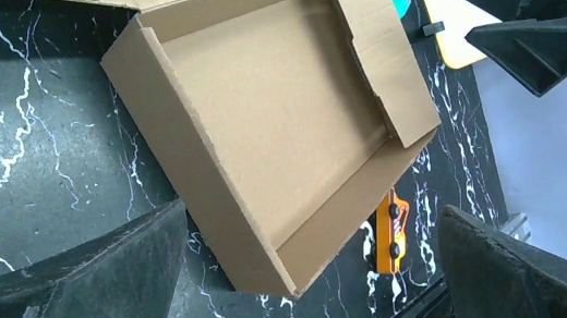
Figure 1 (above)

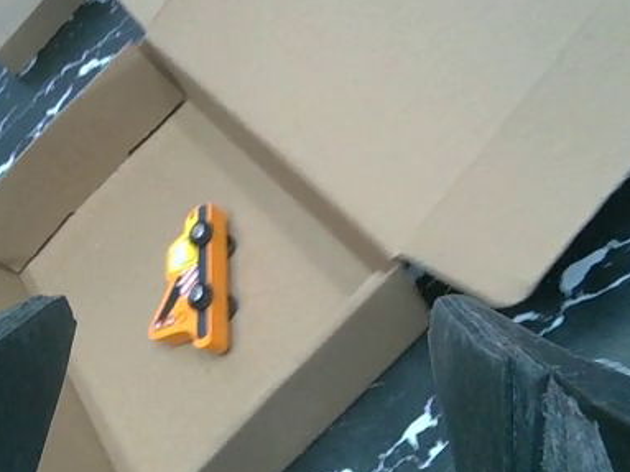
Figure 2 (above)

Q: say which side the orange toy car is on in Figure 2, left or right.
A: left
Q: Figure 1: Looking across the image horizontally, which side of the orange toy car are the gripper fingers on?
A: left
